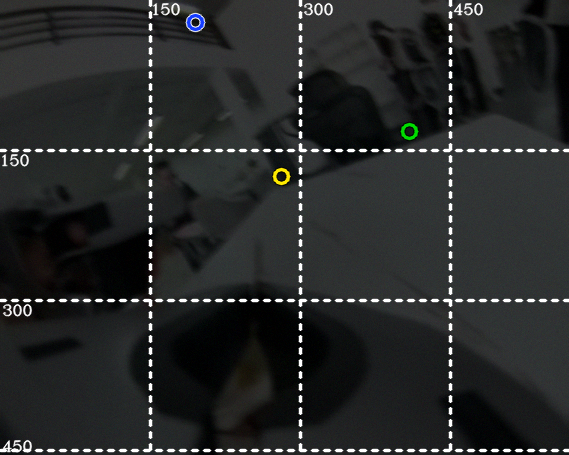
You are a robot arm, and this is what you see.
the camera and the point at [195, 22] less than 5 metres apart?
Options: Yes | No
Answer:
Yes
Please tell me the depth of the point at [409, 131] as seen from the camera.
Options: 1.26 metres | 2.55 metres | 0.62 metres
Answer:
2.55 metres
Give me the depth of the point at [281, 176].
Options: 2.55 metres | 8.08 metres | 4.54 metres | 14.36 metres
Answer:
2.55 metres
